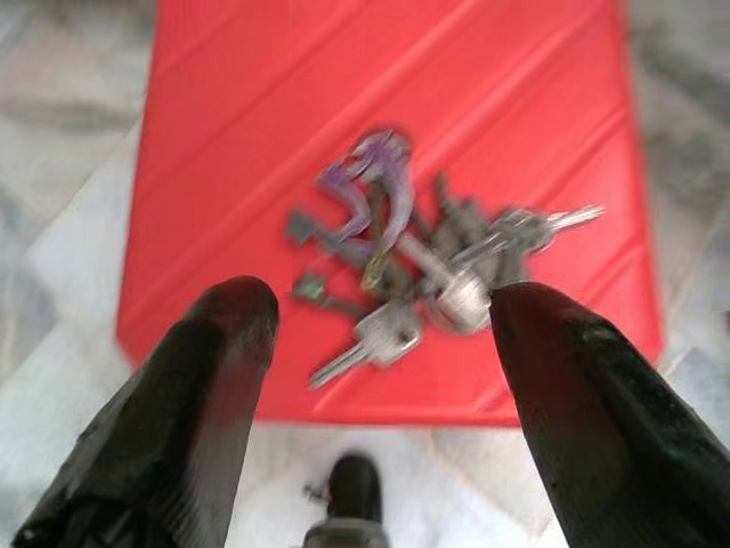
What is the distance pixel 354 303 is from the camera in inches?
8.36

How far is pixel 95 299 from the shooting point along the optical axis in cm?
69.0

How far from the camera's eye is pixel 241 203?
22.9 centimetres

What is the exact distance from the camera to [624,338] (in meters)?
0.069

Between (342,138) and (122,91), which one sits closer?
(342,138)

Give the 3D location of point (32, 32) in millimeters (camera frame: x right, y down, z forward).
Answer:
(-605, -433, 846)

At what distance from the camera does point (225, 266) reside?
0.729ft

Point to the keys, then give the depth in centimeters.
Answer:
(422, 257), 20.4 centimeters

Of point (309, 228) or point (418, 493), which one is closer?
point (309, 228)

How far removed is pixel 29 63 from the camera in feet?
2.738

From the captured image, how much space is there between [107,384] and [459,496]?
20.12 inches

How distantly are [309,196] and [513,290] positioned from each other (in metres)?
0.144

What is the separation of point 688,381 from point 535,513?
0.267 m

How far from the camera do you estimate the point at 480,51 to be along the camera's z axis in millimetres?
237

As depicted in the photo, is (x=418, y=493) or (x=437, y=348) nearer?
(x=437, y=348)

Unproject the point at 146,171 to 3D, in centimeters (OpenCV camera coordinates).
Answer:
(-11.2, -5.0, 23.9)

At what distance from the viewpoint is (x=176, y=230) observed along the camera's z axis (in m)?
0.229

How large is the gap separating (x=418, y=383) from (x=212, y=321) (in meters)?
0.143
